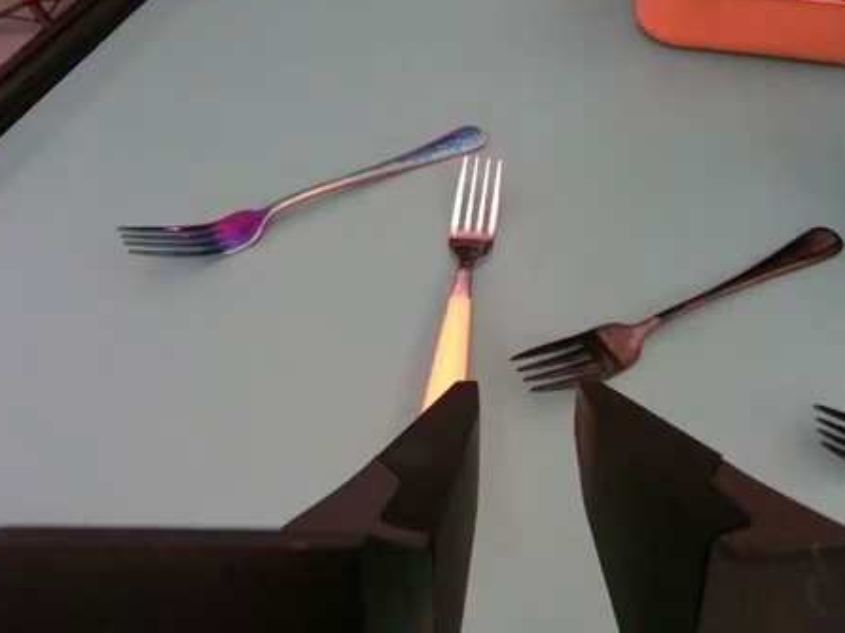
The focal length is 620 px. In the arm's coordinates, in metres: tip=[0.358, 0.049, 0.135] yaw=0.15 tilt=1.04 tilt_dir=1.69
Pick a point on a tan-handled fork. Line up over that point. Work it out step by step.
Tan-handled fork: at (463, 264)
Going straight down, the gripper lands at: (476, 603)
Gap right in the picture ~ -0.006 m
Gap up in the picture ~ 0.155 m
Picture right, in the arm's axes = (cos(yaw), sin(yaw)) = (cos(0.15), sin(0.15)) = (0.989, 0.149)
Picture up, in the arm's axes = (-sin(yaw), cos(yaw)) = (-0.149, 0.989)
Move = gap right * picture right + gap up * picture up = -0.006 * (0.989, 0.149) + 0.155 * (-0.149, 0.989) = (-0.029, 0.152) m
Target = tip + move = (0.358, 0.049) + (-0.029, 0.152) = (0.329, 0.201) m
Length of the move = sqrt((-0.029)**2 + 0.152**2) = 0.155 m
Lined up before the move (within 0.02 m)? 0.155 >= 0.02, so no
